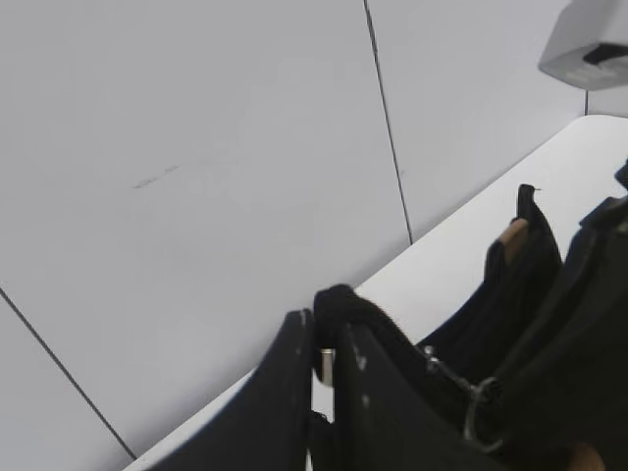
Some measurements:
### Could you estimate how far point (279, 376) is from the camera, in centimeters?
8.6 cm.

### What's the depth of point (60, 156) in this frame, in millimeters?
357 mm.

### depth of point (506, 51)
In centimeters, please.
62.7 cm.

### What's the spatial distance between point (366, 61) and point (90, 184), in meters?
0.291 m.

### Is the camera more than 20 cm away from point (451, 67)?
Yes.

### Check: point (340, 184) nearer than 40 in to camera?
Yes.

